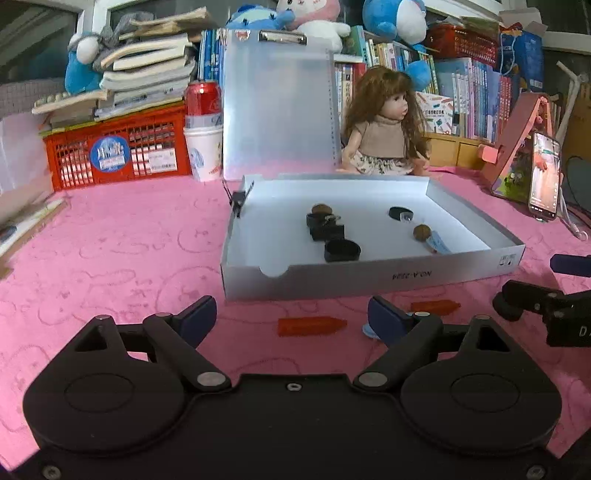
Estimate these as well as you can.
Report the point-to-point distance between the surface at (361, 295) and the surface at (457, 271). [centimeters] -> 9.4 centimeters
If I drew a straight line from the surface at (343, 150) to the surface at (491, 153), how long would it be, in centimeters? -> 33.4 centimeters
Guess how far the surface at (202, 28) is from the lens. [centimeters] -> 42.5 centimeters
